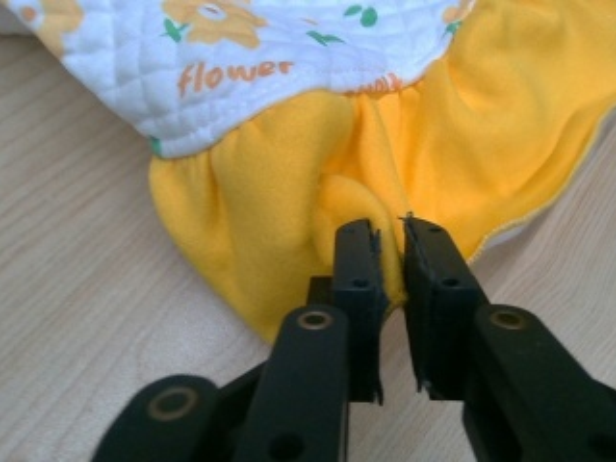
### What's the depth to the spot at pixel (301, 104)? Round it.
Around 10 centimeters.

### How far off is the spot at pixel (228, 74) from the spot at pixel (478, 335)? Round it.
Around 8 centimeters.

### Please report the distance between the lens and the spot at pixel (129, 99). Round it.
Around 11 centimeters.

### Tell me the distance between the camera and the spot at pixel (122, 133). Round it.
Around 16 centimeters.

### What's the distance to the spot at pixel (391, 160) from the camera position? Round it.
Around 11 centimeters.

